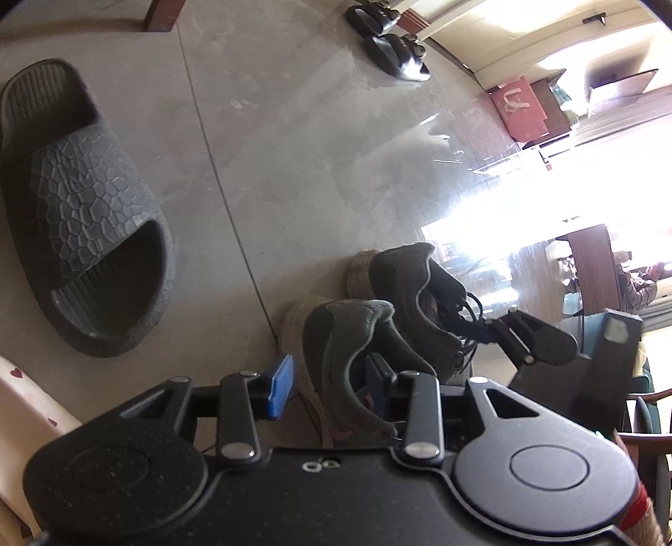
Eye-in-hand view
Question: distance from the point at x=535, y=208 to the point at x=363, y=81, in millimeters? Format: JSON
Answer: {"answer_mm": 1333}

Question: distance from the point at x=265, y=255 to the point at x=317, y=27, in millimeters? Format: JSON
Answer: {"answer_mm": 481}

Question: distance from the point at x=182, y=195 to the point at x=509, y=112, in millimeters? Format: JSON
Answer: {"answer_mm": 1904}

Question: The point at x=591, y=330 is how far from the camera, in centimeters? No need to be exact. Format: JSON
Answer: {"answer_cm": 177}

